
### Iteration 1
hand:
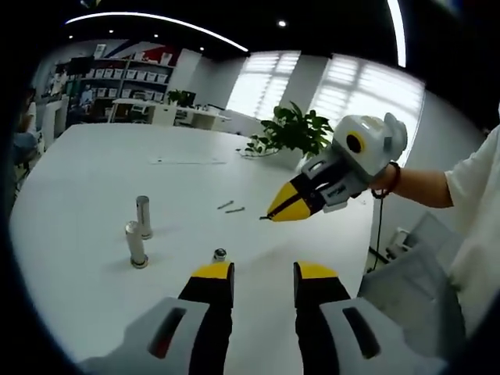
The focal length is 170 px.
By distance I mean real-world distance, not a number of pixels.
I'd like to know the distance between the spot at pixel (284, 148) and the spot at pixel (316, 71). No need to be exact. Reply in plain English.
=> It comes to 249 cm.
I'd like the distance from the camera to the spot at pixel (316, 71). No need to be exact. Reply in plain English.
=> It's about 223 cm away.
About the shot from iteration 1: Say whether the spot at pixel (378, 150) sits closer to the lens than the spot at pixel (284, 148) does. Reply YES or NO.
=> YES
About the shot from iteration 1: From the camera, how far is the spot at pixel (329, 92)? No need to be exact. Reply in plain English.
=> Depth: 220 cm.

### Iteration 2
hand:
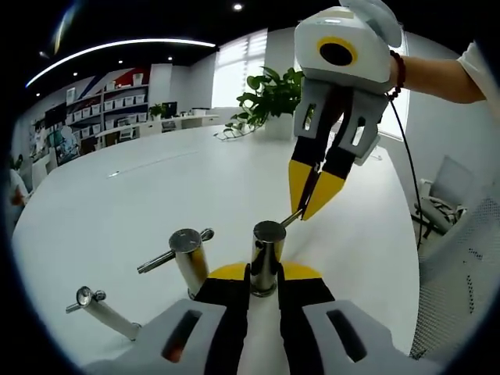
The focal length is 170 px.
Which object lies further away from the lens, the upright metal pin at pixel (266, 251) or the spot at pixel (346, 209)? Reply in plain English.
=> Looks like the spot at pixel (346, 209).
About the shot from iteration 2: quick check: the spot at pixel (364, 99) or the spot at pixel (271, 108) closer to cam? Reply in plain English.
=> The spot at pixel (364, 99) is closer to the camera.
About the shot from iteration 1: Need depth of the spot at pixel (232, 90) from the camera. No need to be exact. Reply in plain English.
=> The spot at pixel (232, 90) sits about 374 cm away.
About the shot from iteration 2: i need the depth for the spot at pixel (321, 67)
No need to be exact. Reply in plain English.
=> 9 cm from the camera.
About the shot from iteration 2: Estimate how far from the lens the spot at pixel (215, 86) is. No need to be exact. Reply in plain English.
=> Approximately 348 cm.
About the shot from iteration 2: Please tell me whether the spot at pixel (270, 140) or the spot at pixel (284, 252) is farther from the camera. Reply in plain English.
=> That would be the spot at pixel (270, 140).
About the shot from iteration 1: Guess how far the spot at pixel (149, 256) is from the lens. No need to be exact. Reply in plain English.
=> It's about 18 cm away.
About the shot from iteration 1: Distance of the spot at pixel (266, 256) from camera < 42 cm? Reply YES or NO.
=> YES
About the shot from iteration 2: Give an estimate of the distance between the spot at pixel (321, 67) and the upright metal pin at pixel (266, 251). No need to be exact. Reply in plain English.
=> Estimated: 14 cm.
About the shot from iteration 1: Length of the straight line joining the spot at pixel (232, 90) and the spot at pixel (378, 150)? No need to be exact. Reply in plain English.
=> ~451 cm
